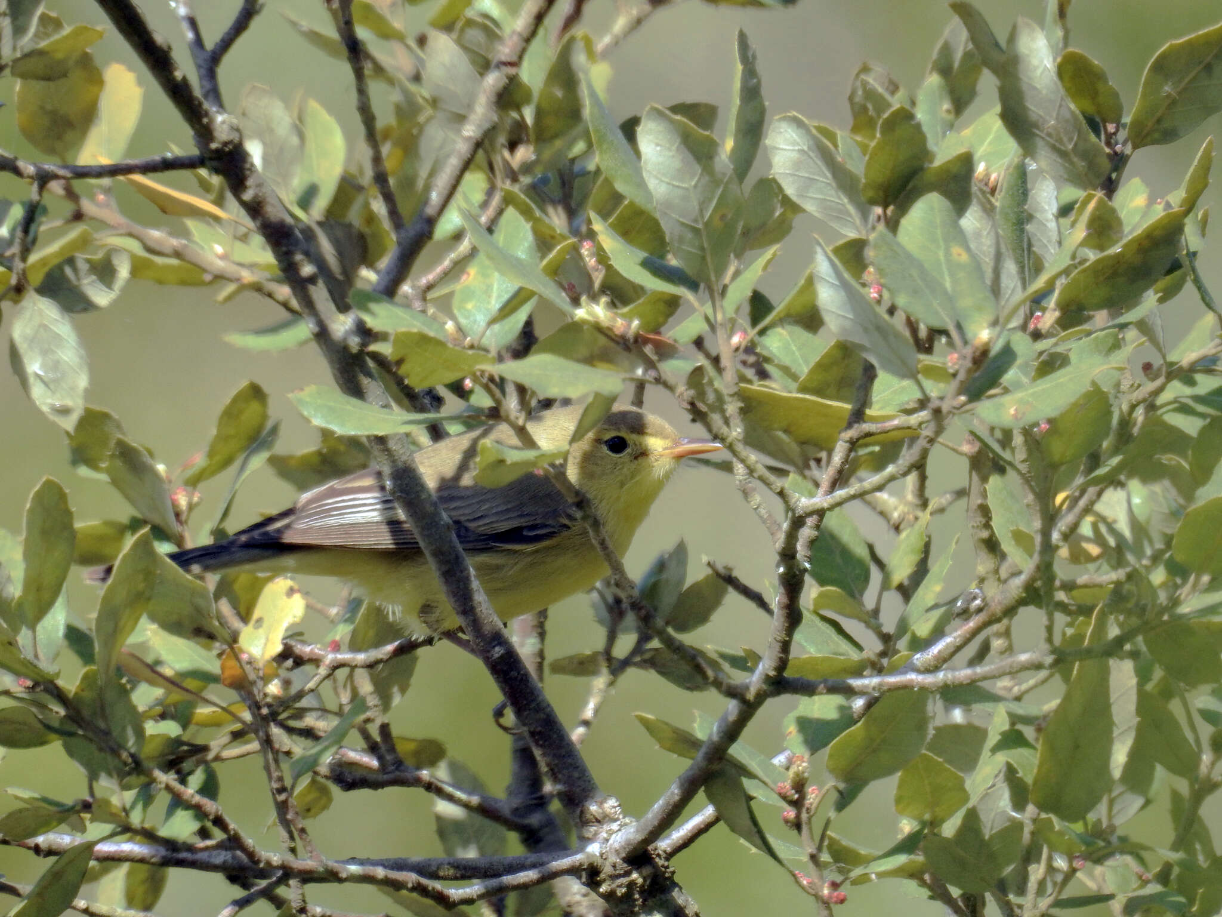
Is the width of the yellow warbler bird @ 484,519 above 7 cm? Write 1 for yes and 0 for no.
0

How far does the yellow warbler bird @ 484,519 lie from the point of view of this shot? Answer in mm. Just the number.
387

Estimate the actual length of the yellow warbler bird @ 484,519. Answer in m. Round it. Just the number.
0.12

